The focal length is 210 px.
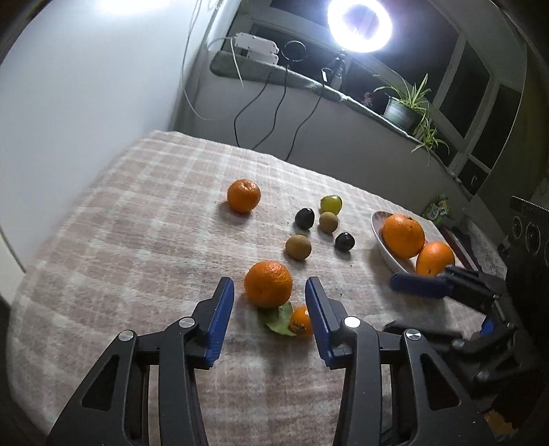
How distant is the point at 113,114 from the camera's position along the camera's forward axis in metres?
0.203

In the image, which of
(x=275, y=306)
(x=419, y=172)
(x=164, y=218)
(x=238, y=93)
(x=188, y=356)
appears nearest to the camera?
(x=188, y=356)

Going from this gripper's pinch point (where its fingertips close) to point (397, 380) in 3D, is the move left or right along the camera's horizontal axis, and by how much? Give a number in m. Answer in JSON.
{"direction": "right", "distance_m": 0.050}

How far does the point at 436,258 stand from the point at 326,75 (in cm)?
69.2

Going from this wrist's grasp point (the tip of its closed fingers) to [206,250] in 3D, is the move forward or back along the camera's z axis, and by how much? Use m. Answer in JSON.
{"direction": "forward", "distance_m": 0.053}

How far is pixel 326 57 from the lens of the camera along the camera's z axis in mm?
1021

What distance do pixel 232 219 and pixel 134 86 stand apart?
0.276m

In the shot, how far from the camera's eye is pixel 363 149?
2.237 feet

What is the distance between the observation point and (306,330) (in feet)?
0.458

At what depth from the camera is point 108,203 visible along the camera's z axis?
176mm

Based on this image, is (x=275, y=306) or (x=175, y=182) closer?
(x=275, y=306)

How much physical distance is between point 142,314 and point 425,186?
1.116m

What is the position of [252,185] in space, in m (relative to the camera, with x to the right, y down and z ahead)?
(-0.022, -0.049, 0.239)

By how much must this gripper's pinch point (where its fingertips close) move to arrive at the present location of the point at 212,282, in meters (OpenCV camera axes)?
(-0.047, 0.009, 0.032)

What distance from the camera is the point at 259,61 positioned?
48.1 centimetres

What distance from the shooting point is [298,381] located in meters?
0.121

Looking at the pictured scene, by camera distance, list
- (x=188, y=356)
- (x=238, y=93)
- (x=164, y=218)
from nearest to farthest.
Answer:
(x=188, y=356) → (x=164, y=218) → (x=238, y=93)

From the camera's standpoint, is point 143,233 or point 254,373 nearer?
point 254,373

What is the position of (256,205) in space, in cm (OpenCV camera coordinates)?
(-1.7, -2.6, 24.6)

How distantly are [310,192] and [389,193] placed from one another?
0.662 metres

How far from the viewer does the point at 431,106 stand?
116.6 centimetres

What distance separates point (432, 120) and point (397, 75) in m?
0.553

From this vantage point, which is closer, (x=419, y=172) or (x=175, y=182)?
(x=175, y=182)

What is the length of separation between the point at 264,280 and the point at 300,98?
1.956 feet

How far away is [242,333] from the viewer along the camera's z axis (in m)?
0.138

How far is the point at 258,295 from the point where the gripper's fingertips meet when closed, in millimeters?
23

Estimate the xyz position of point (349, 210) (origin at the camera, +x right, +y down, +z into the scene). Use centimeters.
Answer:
(13.9, -3.1, 35.6)
